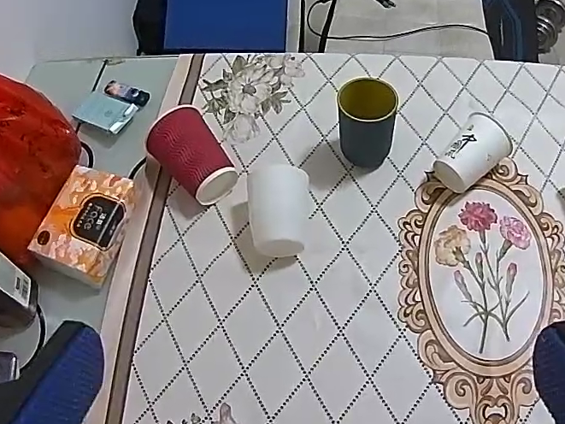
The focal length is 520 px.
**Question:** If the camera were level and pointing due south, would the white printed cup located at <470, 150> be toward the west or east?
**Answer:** West

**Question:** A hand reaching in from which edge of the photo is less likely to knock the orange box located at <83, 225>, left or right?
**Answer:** Right

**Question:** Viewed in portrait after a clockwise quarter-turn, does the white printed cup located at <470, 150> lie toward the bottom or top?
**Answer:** Bottom

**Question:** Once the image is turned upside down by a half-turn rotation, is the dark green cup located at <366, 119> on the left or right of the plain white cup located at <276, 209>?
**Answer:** Left

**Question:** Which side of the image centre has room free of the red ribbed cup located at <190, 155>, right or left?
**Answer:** Right

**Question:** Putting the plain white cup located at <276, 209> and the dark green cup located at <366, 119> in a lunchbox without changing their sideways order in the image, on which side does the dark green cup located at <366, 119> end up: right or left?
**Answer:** Right

